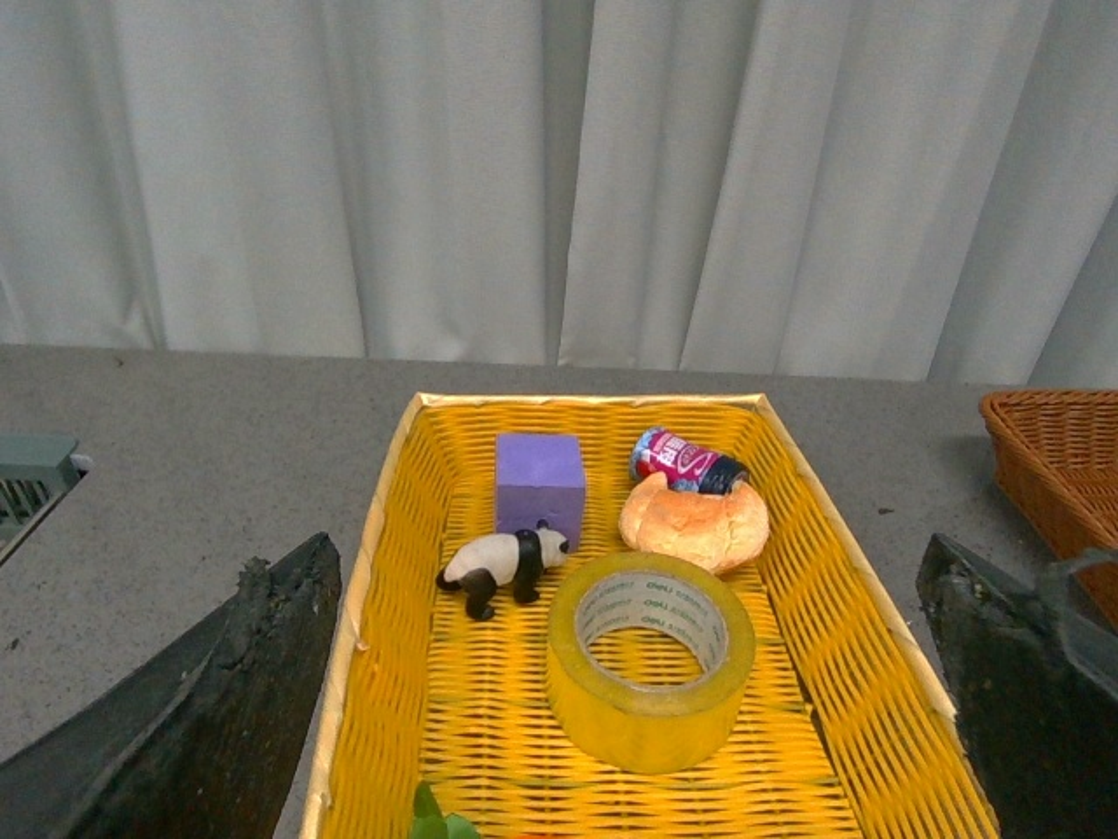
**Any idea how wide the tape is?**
~101 mm

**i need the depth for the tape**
~333 mm

